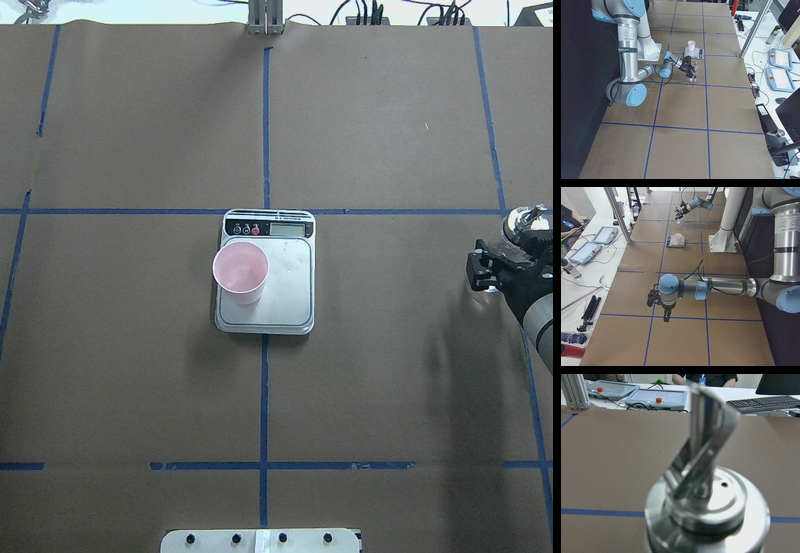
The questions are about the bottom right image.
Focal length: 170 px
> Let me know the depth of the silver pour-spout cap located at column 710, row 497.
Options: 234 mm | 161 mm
161 mm
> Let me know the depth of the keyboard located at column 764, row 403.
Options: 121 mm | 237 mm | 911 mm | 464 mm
911 mm
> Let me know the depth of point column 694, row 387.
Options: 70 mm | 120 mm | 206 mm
120 mm
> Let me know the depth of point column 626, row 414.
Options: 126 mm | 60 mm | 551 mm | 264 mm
551 mm
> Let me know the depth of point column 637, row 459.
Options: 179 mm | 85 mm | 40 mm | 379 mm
379 mm
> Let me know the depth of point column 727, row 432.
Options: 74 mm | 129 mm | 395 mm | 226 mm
129 mm
